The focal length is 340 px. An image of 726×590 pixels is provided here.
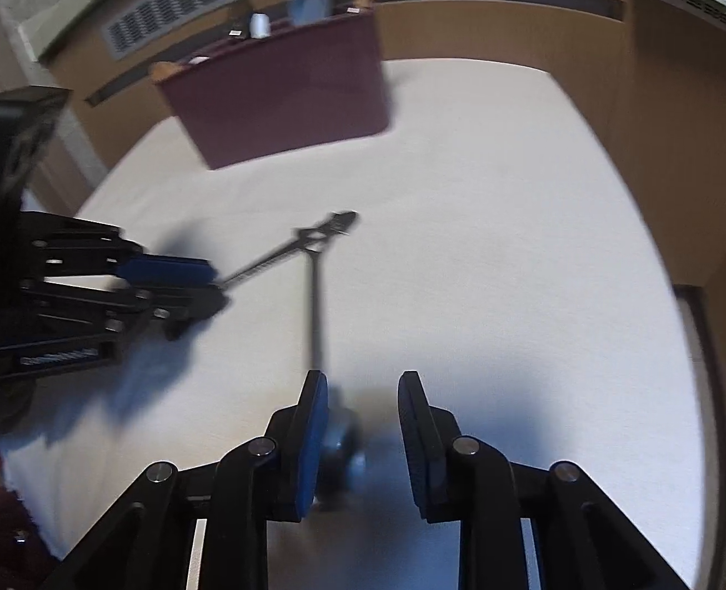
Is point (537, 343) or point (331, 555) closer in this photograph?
point (331, 555)

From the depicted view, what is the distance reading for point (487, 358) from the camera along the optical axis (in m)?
0.14

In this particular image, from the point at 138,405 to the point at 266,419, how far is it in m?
0.08

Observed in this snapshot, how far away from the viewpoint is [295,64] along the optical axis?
19.4cm

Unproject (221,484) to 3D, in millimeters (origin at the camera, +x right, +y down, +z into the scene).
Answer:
(-30, 41, 61)

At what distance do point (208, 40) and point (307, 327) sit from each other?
0.47 meters

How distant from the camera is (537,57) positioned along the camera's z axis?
0.30 meters

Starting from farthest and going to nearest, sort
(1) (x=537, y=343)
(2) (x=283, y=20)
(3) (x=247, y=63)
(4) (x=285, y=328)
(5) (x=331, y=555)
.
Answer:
(2) (x=283, y=20) → (3) (x=247, y=63) → (4) (x=285, y=328) → (1) (x=537, y=343) → (5) (x=331, y=555)

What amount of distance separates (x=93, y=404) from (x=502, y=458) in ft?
0.73

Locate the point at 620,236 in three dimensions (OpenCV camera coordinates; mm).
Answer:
(149, -33, 155)

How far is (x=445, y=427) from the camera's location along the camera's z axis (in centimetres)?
8.6

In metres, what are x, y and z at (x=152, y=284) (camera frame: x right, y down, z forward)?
(-0.109, -0.006, 0.154)

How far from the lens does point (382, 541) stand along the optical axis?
102 mm

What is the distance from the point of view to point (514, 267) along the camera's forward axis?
159 mm

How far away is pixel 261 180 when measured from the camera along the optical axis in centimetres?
24.9

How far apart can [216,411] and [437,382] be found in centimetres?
10.2

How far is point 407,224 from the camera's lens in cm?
18.9

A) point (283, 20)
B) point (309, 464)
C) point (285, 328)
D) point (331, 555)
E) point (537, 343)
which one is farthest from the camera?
point (283, 20)

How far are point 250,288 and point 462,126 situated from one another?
0.20 metres

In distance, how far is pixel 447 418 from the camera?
90mm

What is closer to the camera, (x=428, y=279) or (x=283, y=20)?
(x=428, y=279)

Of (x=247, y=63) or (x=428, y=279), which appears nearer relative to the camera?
(x=428, y=279)

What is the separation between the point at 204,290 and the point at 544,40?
17.37 inches
